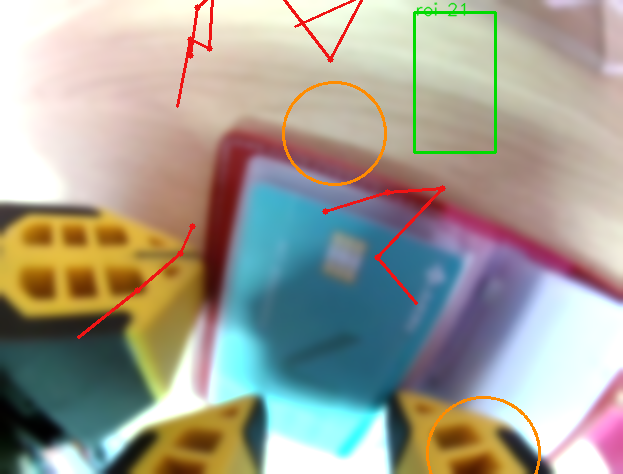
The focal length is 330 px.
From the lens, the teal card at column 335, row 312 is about 0.083 meters away.
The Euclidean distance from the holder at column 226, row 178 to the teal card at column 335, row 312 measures 0.045 meters.
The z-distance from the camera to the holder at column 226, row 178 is 0.084 meters.
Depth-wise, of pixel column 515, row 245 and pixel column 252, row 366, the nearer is pixel column 515, row 245.
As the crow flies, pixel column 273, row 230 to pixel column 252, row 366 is 0.045 meters.
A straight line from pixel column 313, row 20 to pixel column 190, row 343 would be 0.114 meters long.
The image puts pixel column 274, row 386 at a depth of 0.097 meters.
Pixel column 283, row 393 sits 0.097 meters from the camera.
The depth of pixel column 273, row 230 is 0.081 meters.
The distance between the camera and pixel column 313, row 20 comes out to 0.068 meters.
